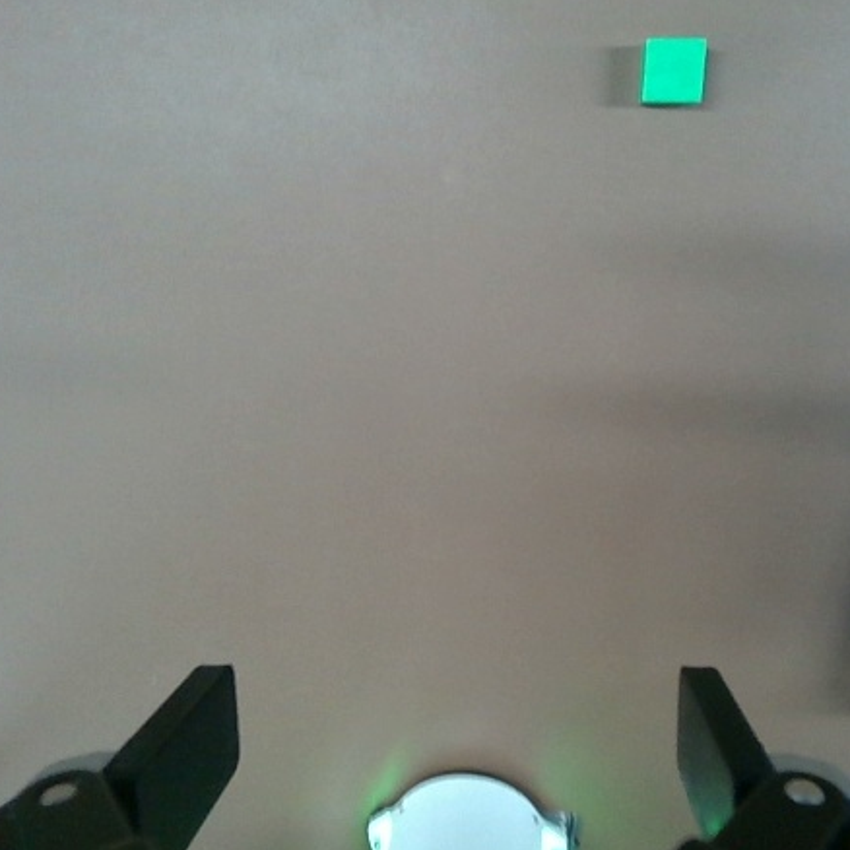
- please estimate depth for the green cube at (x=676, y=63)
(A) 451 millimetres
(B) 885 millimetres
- (A)
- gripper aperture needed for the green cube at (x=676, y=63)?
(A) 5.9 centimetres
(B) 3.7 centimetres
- (B)
